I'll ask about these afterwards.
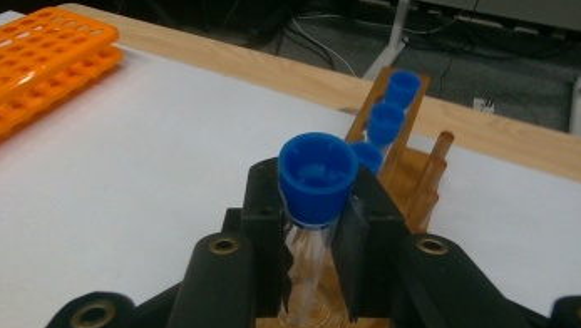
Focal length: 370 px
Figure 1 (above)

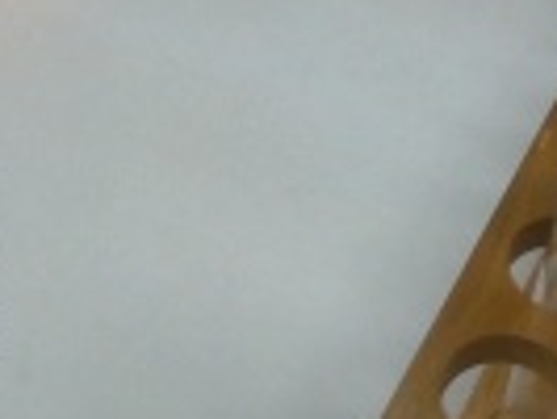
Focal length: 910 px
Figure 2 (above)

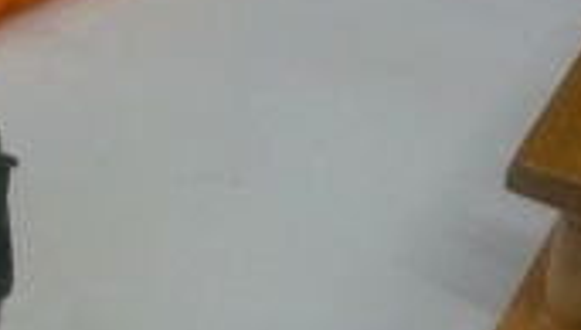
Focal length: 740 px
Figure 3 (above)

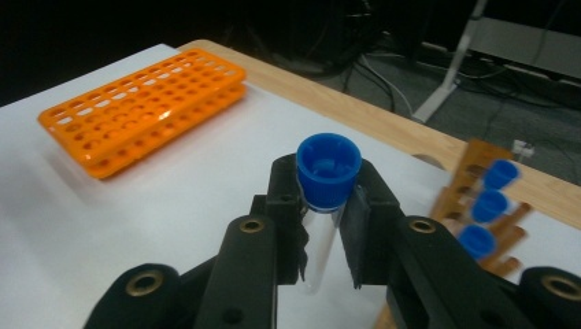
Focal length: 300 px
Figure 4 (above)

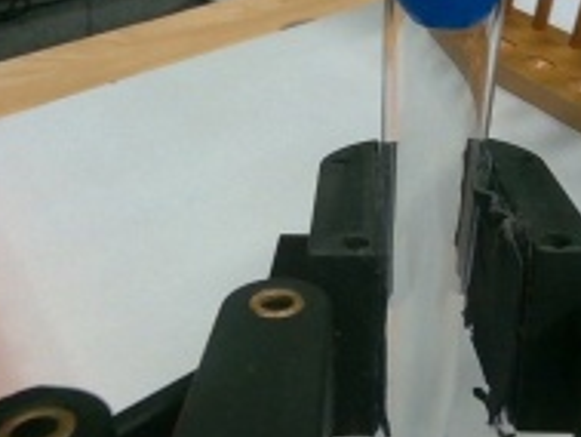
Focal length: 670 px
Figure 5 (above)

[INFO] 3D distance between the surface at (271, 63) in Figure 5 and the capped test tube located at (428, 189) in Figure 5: 0.346 m
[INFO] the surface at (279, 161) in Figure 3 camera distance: 0.294 m
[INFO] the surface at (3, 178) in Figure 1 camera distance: 0.302 m
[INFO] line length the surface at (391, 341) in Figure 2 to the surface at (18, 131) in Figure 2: 0.158 m
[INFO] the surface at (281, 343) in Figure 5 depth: 0.067 m
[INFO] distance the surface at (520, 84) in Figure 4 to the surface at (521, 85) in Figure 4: 0.019 m
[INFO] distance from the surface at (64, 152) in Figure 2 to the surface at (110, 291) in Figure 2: 0.067 m
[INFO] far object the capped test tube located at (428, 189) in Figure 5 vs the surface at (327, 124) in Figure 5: The surface at (327, 124) in Figure 5
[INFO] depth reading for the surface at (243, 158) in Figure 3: 0.297 m
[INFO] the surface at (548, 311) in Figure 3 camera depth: 0.190 m
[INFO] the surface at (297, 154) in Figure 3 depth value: 0.297 m
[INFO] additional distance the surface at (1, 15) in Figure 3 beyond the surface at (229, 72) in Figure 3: 0.066 m
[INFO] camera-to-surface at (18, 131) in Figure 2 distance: 0.332 m
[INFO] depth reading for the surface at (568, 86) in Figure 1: 1.547 m
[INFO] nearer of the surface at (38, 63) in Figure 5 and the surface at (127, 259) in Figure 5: The surface at (127, 259) in Figure 5
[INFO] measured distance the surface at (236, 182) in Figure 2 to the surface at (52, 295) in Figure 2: 0.069 m
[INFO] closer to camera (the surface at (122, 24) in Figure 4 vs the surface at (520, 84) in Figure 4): The surface at (122, 24) in Figure 4
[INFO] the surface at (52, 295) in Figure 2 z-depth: 0.280 m
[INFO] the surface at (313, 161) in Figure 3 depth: 0.292 m
